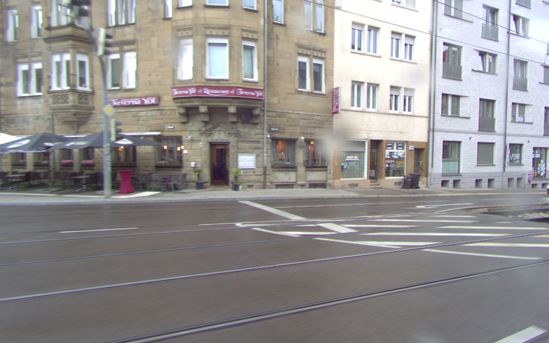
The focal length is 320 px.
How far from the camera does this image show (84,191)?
1498 cm

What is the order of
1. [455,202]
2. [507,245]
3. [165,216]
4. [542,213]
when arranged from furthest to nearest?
[455,202] > [542,213] > [165,216] > [507,245]

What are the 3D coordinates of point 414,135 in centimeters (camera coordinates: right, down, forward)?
(1009, -249, 2326)

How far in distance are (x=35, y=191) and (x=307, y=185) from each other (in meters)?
13.5

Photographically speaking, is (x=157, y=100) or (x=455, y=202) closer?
(x=455, y=202)

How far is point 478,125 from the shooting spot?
26331 millimetres

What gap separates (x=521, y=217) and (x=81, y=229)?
1273 cm

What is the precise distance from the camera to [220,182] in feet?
61.4

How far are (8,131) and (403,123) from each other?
24637mm

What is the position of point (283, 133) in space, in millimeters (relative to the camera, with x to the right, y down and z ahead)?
(486, -2111, 18702)

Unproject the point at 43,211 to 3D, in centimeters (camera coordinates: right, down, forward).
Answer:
(-656, 108, 923)

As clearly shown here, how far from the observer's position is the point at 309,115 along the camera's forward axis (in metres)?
19.4

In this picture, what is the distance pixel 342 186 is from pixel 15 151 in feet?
71.9

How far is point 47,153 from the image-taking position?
20461 mm

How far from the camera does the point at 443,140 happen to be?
27029 millimetres

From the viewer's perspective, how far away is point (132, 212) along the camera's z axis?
30.9 ft

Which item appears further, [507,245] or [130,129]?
[130,129]

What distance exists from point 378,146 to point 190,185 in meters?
12.8

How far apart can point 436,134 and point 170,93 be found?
62.2 ft

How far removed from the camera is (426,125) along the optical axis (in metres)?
23.6

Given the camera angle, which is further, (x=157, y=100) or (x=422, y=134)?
(x=422, y=134)

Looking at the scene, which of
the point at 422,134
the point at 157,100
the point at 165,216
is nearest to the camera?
the point at 165,216

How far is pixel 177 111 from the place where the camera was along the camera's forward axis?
17364 mm
